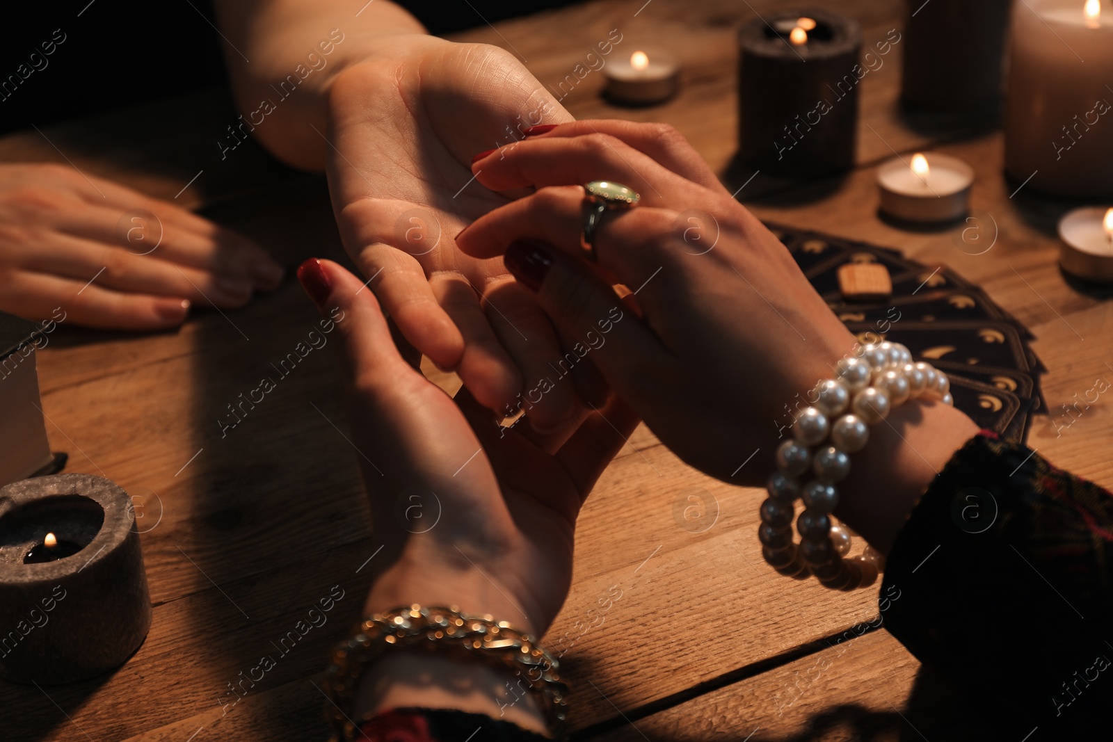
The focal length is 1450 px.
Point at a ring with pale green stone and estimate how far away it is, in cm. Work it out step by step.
Position in the image: (599, 205)
Opposite edges: (581, 246), (617, 183)
Apparent size = sqrt((617 - 581)^2 + (246 - 183)^2) = 73 px
Real size ≈ 2.2 cm
Distance = focal length * real size / apparent size = 1450 * 2.2 / 73 = 43.7 cm
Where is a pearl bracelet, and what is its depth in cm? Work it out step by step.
Position in the image: (832, 464)
Opposite edges: (787, 575), (890, 344)
Apparent size = sqrt((890 - 787)^2 + (575 - 344)^2) = 253 px
Real size ≈ 7.2 cm
Distance = focal length * real size / apparent size = 1450 * 7.2 / 253 = 41.3 cm
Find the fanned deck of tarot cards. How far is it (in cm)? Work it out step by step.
Position in the image: (932, 325)
Opposite edges: (769, 224), (1045, 405)
Apparent size = sqrt((1045 - 769)^2 + (405 - 224)^2) = 330 px
Real size ≈ 12.1 cm
Distance = focal length * real size / apparent size = 1450 * 12.1 / 330 = 53.2 cm
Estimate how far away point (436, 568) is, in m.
0.399
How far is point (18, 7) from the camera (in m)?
0.794
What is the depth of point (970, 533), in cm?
38.8
